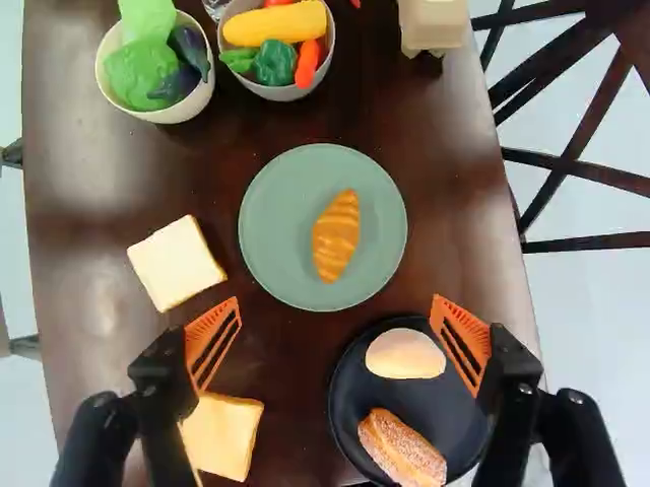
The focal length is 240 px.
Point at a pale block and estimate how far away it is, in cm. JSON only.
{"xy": [432, 22], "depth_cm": 34.2}
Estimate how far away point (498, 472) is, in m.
0.076
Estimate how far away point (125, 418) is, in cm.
10.1
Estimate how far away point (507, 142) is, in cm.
113.3
